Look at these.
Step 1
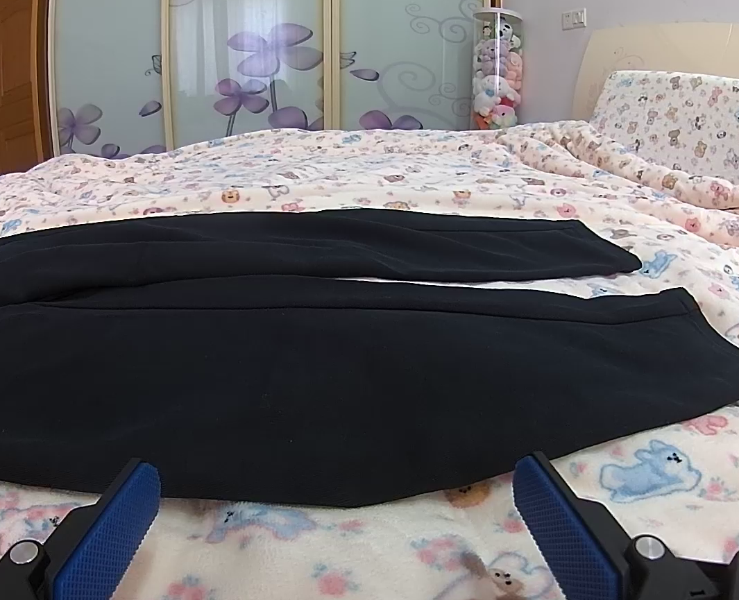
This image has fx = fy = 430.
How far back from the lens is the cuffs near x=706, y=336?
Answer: 24.9 cm
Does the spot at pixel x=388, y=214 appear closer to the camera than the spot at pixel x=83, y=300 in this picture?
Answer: no
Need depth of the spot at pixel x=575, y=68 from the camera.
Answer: 143.5 cm
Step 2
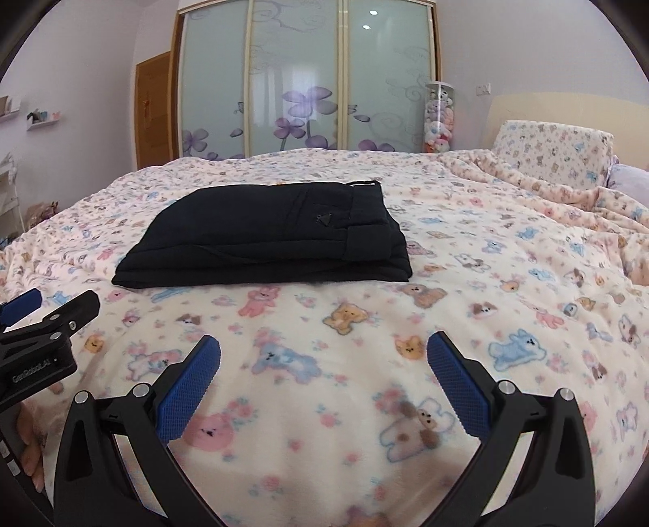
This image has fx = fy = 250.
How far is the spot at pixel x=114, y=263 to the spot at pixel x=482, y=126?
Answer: 196.2 cm
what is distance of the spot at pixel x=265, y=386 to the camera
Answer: 12.5 cm
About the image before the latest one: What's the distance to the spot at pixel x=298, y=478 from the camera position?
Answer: 14.8 cm
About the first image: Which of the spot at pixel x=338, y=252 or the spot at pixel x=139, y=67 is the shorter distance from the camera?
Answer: the spot at pixel x=338, y=252
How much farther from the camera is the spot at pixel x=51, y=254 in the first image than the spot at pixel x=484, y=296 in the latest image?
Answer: 11.3 cm
